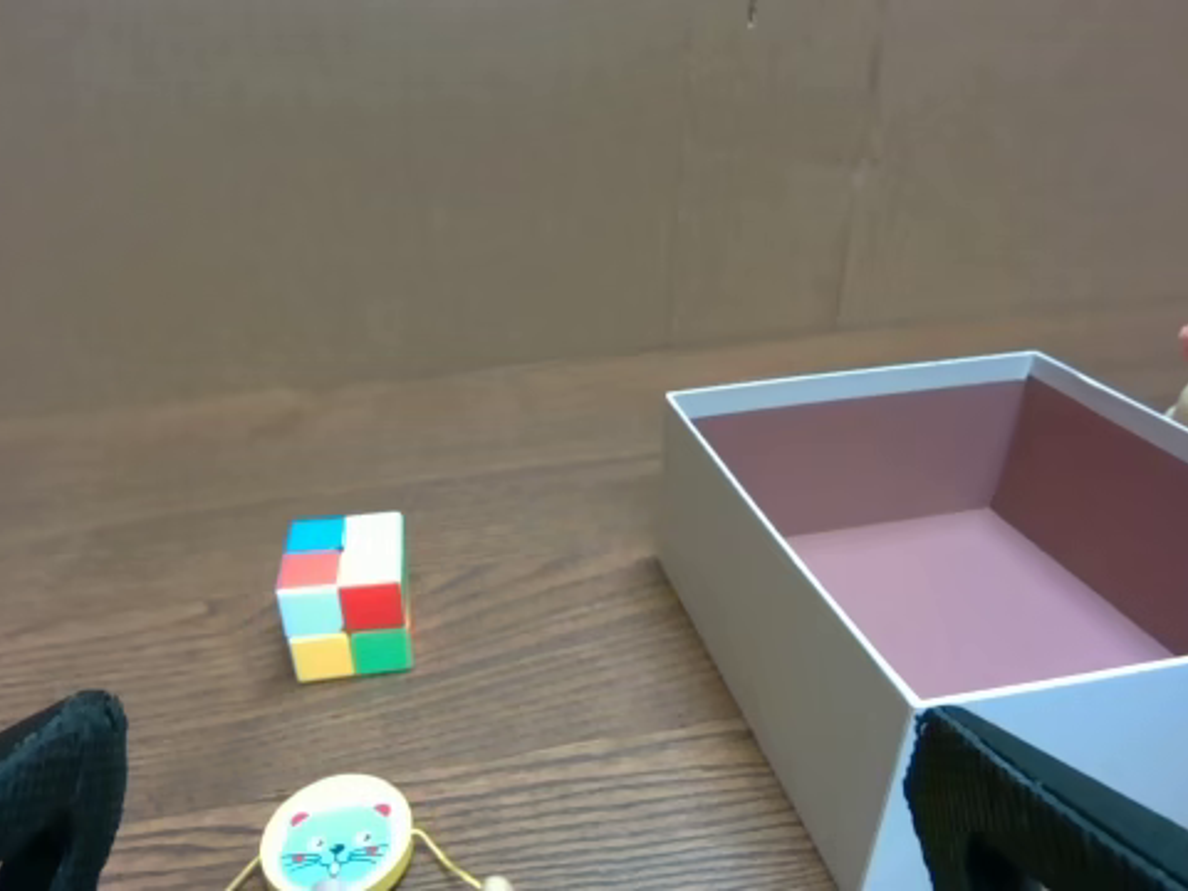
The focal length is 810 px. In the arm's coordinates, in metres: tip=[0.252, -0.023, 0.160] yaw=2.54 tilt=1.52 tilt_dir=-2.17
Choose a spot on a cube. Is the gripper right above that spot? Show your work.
Cube: pixel (340, 570)
Where the gripper would land: below the image
Gap right in the image ~ -0.076 m
Gap up in the image ~ 0.192 m
Image right, in the arm's axes = (cos(yaw), sin(yaw)) = (cos(2.54), sin(2.54)) = (-0.824, 0.566)
Image up, in the arm's axes = (-sin(yaw), cos(yaw)) = (-0.566, -0.824)
Move = gap right * image right + gap up * image up = -0.076 * (-0.824, 0.566) + 0.192 * (-0.566, -0.824) = (-0.046, -0.201) m
New position = tip + move = (0.252, -0.023) + (-0.046, -0.201) = (0.206, -0.224) m
Distance to move = sqrt((-0.046)**2 + (-0.201)**2) = 0.206 m
Lined up (within 0.02 m)? 0.206 >= 0.02, so no
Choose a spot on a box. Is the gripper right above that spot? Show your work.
Box: pixel (956, 535)
Where the gripper would land: below the image
Gap right in the image ~ 0.219 m
Gap up in the image ~ 0.273 m
Image right, in the arm's axes = (cos(yaw), sin(yaw)) = (cos(2.54), sin(2.54)) = (-0.824, 0.566)
Image up, in the arm's axes = (-sin(yaw), cos(yaw)) = (-0.566, -0.824)
Move = gap right * image right + gap up * image up = 0.219 * (-0.824, 0.566) + 0.273 * (-0.566, -0.824) = (-0.335, -0.101) m
New position = tip + move = (0.252, -0.023) + (-0.335, -0.101) = (-0.083, -0.124) m
Distance to move = sqrt((-0.335)**2 + (-0.101)**2) = 0.350 m
Lined up (within 0.02 m)? 0.350 >= 0.02, so no
